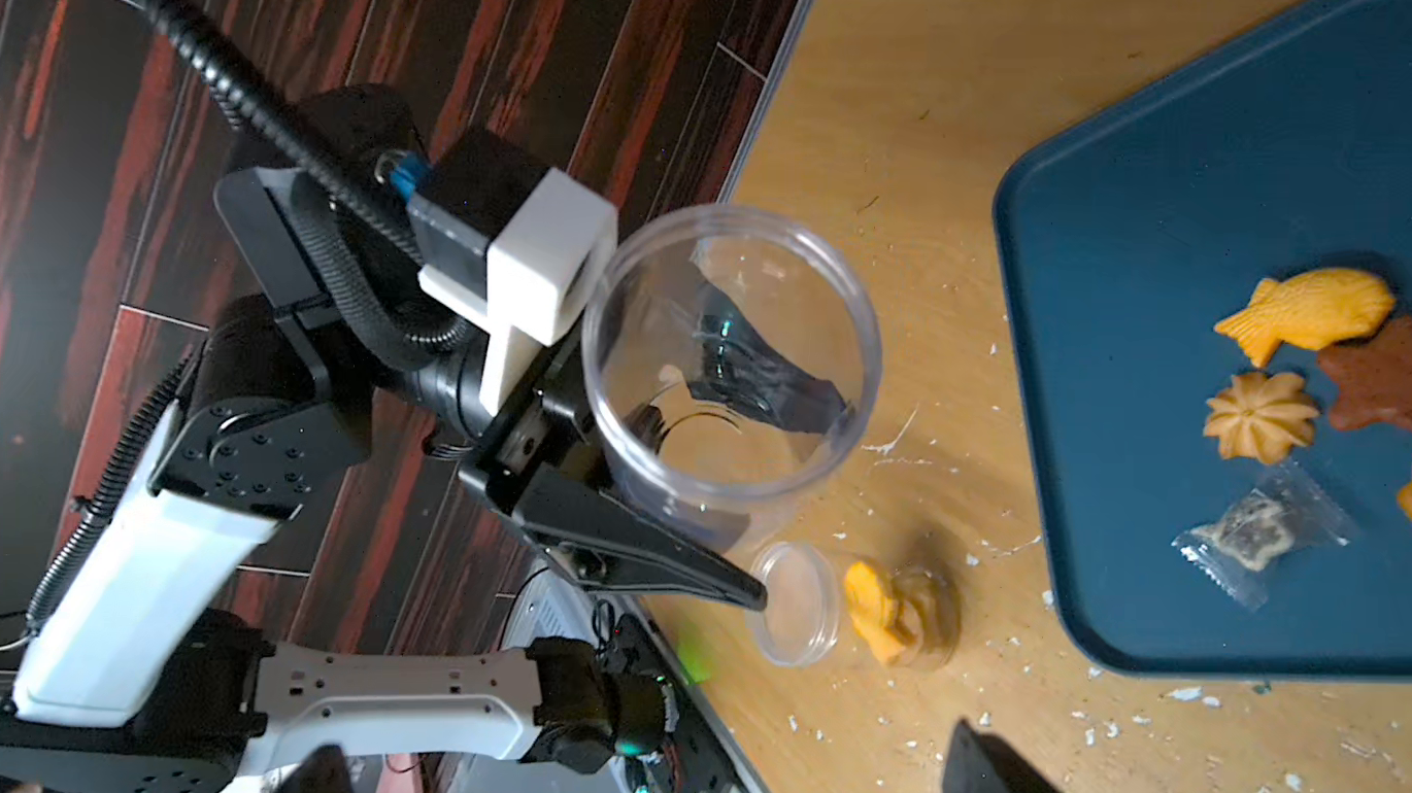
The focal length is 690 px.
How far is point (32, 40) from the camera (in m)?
0.531
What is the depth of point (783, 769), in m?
0.516
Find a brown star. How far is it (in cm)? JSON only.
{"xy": [1396, 374], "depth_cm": 29.3}
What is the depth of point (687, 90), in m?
0.772
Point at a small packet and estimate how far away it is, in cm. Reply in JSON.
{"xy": [1285, 515], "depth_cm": 31.2}
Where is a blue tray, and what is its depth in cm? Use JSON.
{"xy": [1354, 138], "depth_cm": 33.4}
